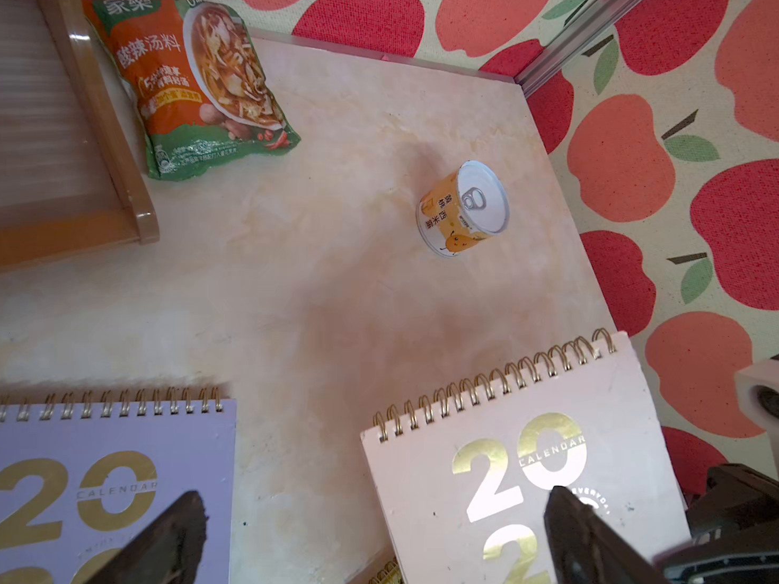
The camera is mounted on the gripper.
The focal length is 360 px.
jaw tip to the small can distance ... 11.4 inches
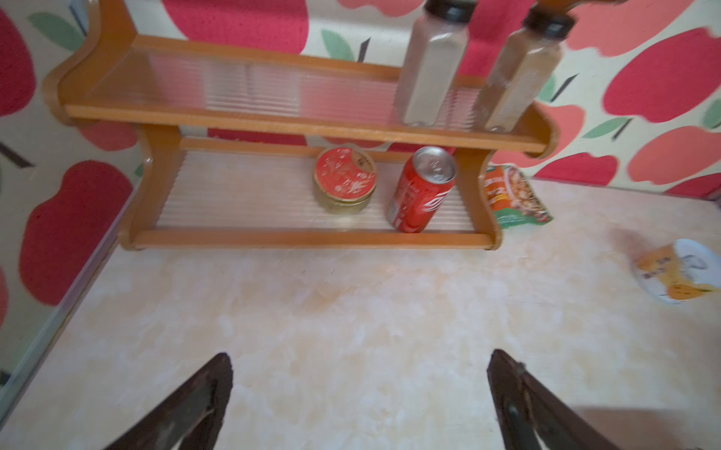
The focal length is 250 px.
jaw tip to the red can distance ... 9.0 inches
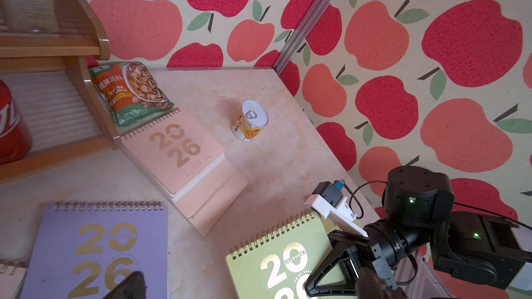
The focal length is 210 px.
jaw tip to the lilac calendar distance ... 10.7 inches
